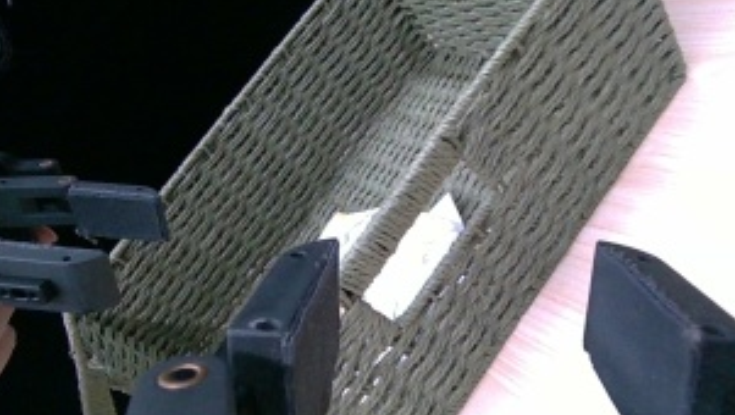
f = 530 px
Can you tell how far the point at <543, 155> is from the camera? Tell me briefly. The camera sees the point at <543, 155> at a depth of 27.0 cm.
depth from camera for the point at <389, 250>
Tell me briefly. The range from the camera to the point at <389, 250> is 23.3 cm.
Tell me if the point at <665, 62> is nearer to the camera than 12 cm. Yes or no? No.
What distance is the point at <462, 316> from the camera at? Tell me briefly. The camera sees the point at <462, 316> at a depth of 27.0 cm.
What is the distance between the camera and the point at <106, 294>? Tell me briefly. The distance between the lens and the point at <106, 294> is 19.2 cm.
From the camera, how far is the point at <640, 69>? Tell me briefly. The point at <640, 69> has a depth from the camera of 29.4 cm.
